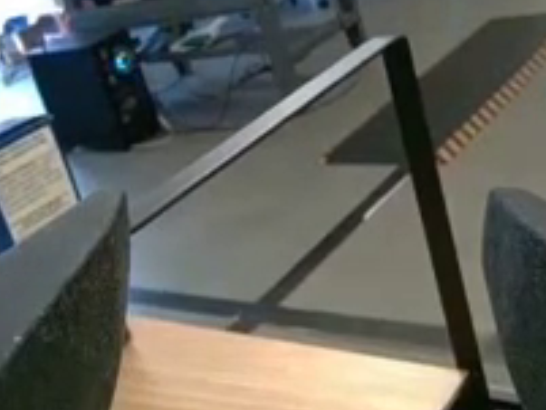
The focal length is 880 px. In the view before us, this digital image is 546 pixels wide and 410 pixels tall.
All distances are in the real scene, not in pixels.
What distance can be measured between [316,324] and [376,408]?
1685 mm

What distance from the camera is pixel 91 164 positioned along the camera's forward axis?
3.35 meters

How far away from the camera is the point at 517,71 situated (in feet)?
9.89

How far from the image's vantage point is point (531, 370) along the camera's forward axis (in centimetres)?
9.6

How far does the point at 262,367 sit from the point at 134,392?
59 mm

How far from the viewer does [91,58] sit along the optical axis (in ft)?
10.90

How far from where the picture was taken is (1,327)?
72 millimetres

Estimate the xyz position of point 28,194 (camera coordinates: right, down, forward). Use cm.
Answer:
(-11.1, -0.6, 40.2)

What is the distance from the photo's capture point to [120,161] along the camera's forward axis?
10.677 feet

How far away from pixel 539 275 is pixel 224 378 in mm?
311

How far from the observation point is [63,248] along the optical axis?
0.290 feet

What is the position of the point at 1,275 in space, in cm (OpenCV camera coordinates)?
(-2.5, 0.6, 8.2)

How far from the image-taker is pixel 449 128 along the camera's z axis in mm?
2735

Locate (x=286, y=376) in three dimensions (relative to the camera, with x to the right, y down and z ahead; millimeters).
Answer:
(5, 71, 383)

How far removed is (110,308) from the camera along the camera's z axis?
0.09 metres
